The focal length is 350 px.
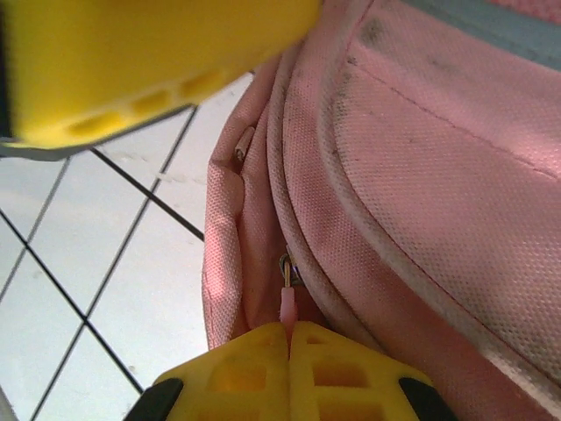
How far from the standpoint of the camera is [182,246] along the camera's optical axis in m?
0.209

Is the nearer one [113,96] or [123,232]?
[113,96]

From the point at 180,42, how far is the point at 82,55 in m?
0.016

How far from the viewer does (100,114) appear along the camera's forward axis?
0.201ft

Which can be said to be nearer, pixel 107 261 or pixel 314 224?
pixel 314 224

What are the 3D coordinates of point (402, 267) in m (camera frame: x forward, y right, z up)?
(0.089, 0.031, -0.014)

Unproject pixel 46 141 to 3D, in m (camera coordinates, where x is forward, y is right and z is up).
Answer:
(0.062, -0.042, 0.013)

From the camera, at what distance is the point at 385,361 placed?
0.224ft

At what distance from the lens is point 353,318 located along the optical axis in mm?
96

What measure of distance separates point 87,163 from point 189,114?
0.334 feet

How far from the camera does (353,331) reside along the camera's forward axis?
9.5 cm

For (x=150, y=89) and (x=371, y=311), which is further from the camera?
(x=371, y=311)

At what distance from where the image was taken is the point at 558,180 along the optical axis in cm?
8.1

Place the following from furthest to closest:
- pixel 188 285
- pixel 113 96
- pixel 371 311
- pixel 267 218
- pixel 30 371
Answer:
pixel 30 371 → pixel 188 285 → pixel 267 218 → pixel 371 311 → pixel 113 96

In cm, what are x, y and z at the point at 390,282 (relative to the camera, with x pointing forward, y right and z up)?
(9.1, 2.9, -1.8)

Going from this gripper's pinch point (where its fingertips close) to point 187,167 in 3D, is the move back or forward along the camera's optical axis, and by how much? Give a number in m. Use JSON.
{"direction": "forward", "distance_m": 0.124}

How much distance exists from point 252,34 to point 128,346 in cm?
21.1

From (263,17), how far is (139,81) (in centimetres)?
2.7

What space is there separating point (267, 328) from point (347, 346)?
0.020 metres

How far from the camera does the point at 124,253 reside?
0.231m

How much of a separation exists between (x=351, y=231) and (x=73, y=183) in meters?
0.250

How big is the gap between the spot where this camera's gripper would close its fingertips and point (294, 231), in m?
0.033

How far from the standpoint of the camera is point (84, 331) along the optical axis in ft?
0.778

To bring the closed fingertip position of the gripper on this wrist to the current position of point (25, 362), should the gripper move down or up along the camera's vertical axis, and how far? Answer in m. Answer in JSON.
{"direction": "down", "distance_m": 0.078}

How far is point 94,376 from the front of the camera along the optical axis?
0.742ft

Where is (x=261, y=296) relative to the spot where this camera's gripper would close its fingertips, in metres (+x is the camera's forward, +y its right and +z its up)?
(0.016, -0.008, 0.009)

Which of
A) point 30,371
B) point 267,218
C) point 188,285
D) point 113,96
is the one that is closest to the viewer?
point 113,96
